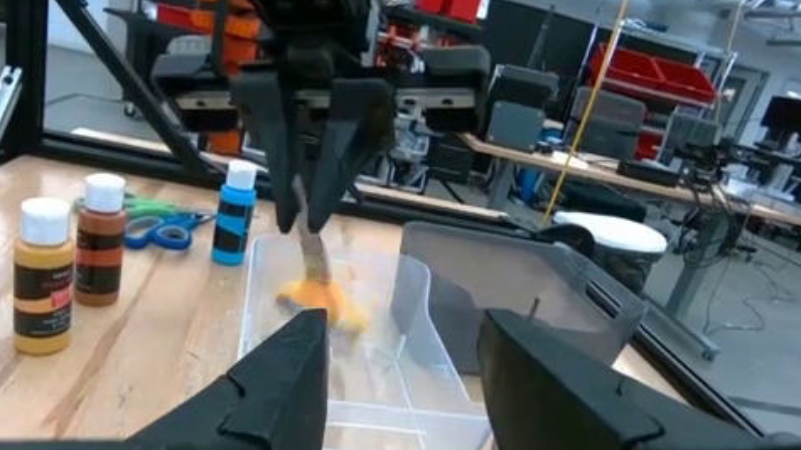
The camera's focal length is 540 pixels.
Compute the lateral displacement of the box at (407, 425) from the center of the fingertips. No need to be exact.
right: 16 millimeters

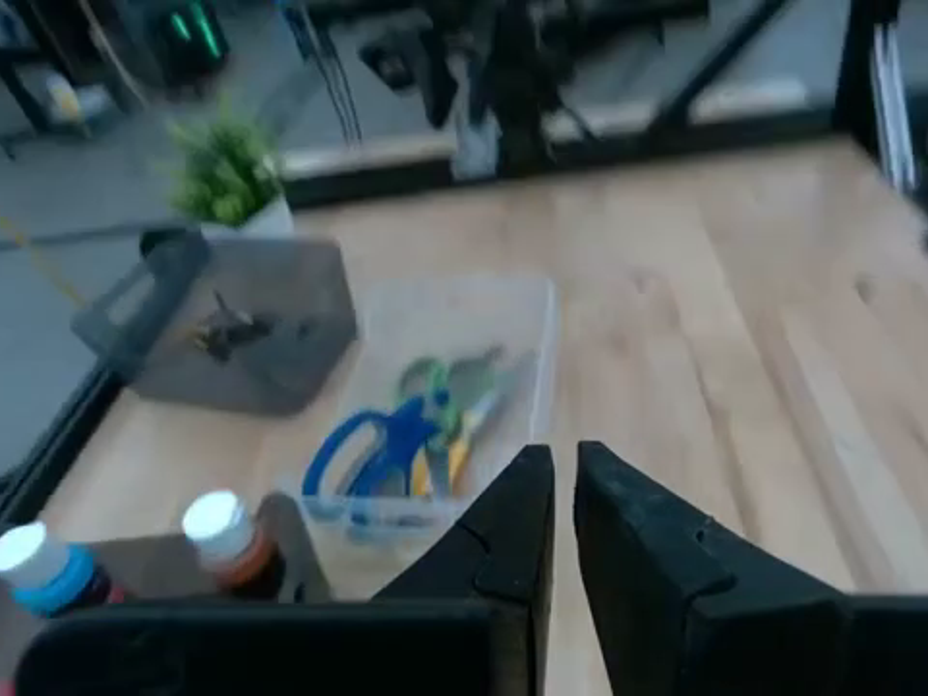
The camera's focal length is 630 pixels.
Compute the lateral displacement of the blue-labelled bottle at (55, 577) from the center of the fingertips. No need to be exact.
left: 231 millimeters

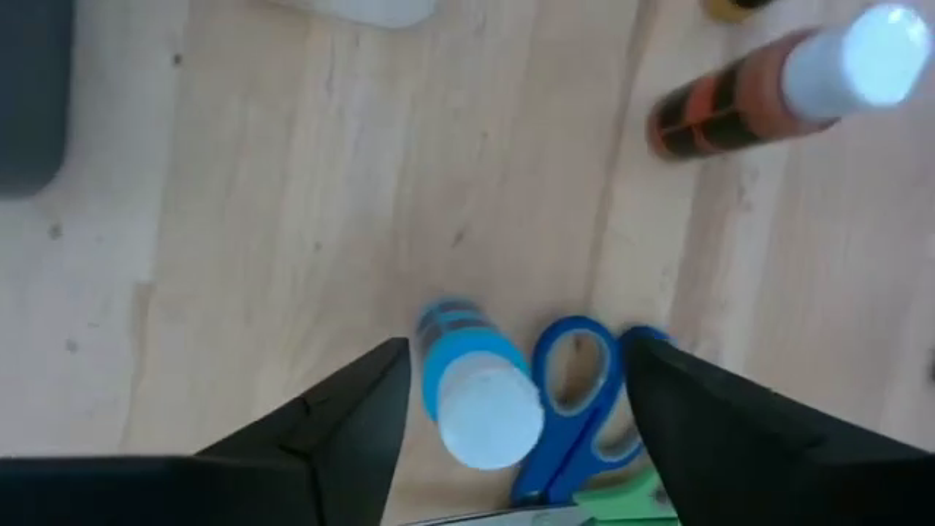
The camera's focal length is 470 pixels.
Compute the lateral displacement of the small blue paint bottle from the center of the fingertips. No need to be exact.
left: 8 millimeters

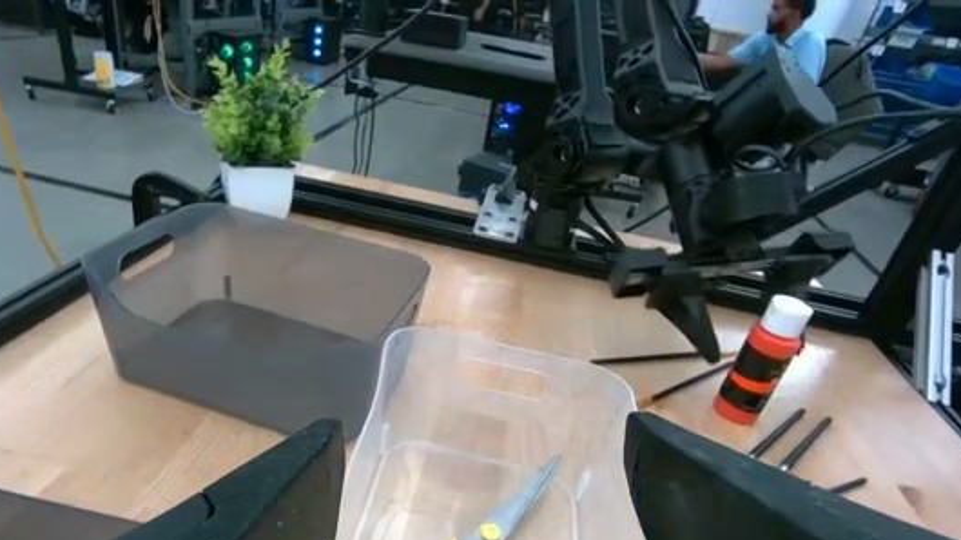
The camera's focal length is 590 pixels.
Compute the lateral displacement of the red bottle from the center of the fingertips. No need to be exact.
right: 237 millimeters

